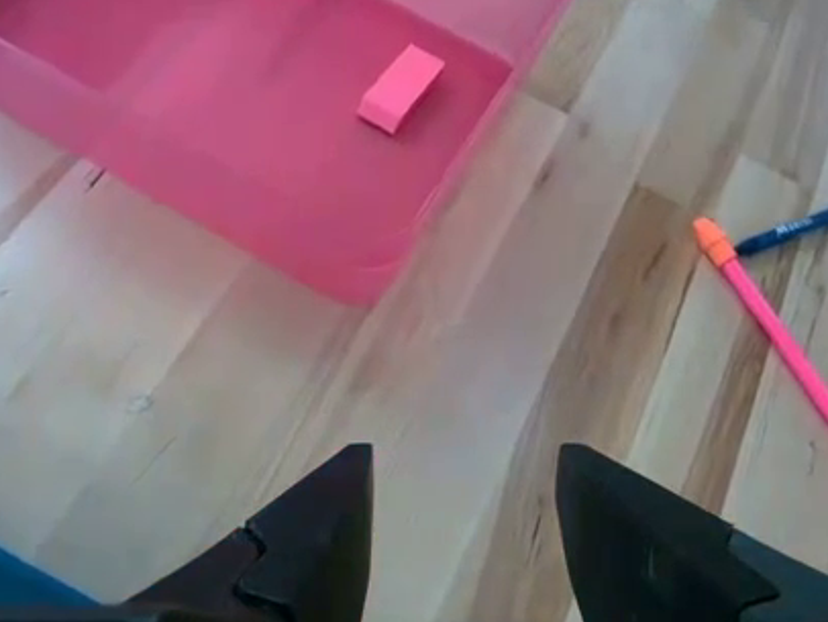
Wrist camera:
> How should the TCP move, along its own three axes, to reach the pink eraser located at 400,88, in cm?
1.9 cm left, then 7.1 cm up, then 24.6 cm forward
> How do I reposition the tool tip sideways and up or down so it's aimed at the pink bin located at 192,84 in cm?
11.6 cm left, then 7.3 cm up
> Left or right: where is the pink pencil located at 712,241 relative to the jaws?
right
